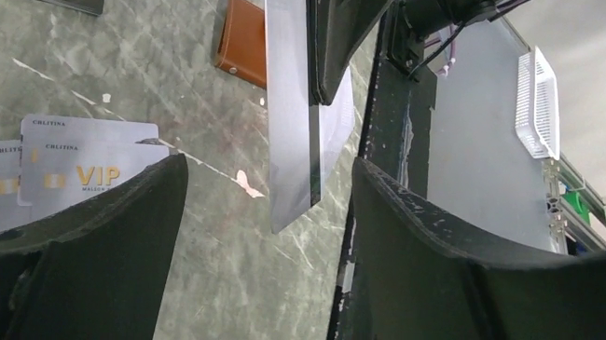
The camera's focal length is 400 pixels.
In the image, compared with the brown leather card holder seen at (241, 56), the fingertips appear lower.
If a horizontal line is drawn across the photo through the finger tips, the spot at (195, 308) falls below it.
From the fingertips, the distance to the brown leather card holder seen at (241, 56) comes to 233 mm.
